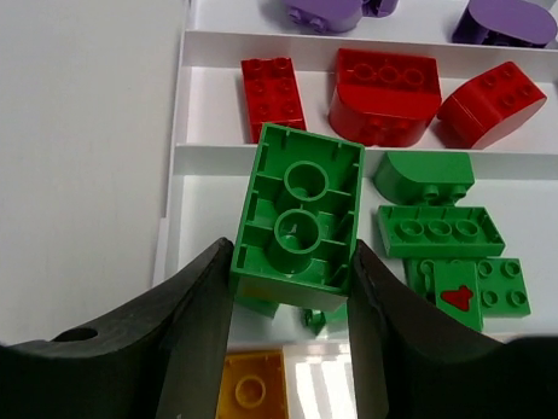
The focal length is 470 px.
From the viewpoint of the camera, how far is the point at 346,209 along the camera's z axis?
14.0 centimetres

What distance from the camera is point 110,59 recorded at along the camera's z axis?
12.16 inches

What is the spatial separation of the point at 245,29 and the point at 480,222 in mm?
200

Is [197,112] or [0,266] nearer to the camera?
[0,266]

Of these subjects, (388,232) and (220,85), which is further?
(220,85)

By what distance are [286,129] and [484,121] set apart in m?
0.17

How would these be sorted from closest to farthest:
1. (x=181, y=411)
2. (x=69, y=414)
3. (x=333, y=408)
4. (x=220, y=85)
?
(x=69, y=414) → (x=181, y=411) → (x=333, y=408) → (x=220, y=85)

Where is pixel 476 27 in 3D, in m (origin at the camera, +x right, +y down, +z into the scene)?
(0.133, -0.123, 0.306)

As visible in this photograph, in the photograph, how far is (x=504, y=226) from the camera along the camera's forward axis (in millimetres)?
275

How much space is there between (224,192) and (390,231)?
96mm

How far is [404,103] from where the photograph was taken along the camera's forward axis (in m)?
0.27

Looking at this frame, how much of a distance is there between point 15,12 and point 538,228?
0.36 meters

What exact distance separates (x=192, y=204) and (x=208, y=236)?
0.83 inches

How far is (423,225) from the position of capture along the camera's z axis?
26.0cm

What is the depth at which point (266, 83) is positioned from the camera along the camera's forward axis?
0.28 m

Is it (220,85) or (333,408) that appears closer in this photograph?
(333,408)

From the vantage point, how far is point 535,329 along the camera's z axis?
0.823 ft

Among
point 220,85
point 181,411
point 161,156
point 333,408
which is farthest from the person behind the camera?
point 220,85

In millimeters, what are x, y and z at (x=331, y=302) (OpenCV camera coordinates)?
(15, 26, 133)

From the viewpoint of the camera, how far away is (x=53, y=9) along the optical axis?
0.32 meters

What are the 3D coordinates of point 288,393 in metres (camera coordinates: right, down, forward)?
(0.005, 0.089, 0.231)

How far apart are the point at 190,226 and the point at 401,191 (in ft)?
0.39

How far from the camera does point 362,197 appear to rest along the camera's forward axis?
0.28m
